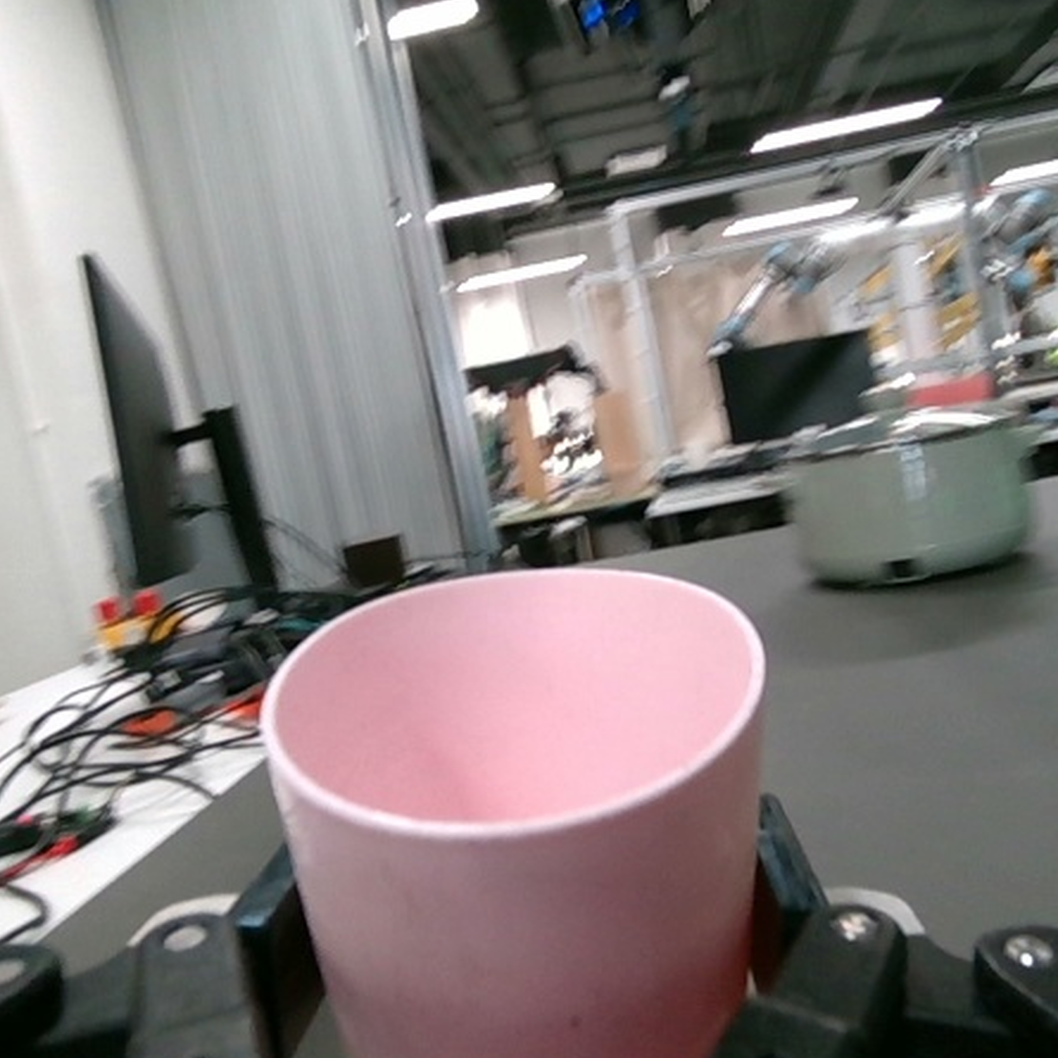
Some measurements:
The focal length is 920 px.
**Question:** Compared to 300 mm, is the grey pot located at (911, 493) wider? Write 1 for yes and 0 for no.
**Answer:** 0

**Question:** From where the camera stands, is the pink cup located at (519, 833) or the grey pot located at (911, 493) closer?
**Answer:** the pink cup

